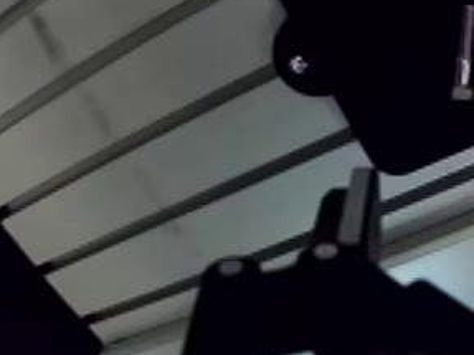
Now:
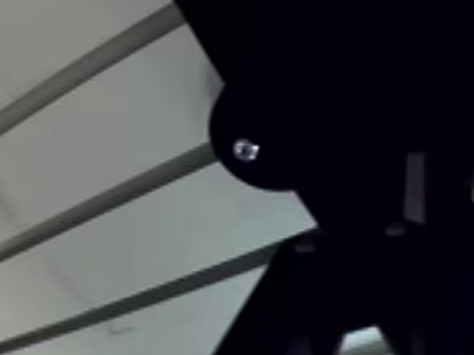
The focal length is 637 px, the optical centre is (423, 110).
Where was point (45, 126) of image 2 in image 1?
[147, 54]
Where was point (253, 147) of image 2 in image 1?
[304, 64]
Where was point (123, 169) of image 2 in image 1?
[204, 86]
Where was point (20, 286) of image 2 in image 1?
[104, 193]
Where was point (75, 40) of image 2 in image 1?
out of view
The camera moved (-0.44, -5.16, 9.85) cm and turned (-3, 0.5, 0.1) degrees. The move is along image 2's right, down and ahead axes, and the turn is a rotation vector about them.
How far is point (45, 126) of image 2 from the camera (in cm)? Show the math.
Same point in image 1: (147, 54)
Lens distortion: too large to triangulate
Depth by eye ≈ 21.0 cm
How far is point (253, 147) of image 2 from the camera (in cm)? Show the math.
Same point in image 1: (304, 64)
Lens distortion: too large to triangulate
Depth by eye ≈ 21.0 cm
